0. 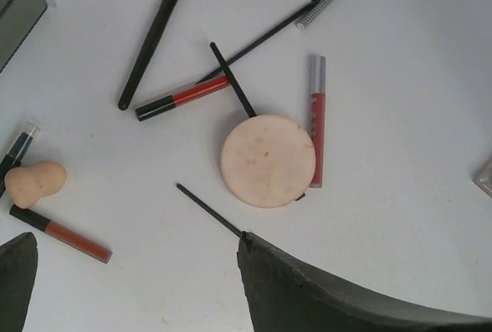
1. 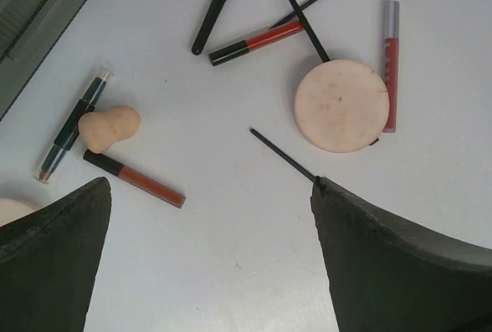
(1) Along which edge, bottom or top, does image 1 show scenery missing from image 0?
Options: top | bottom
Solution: bottom
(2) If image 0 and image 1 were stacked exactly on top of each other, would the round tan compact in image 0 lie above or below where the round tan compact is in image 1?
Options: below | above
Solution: below
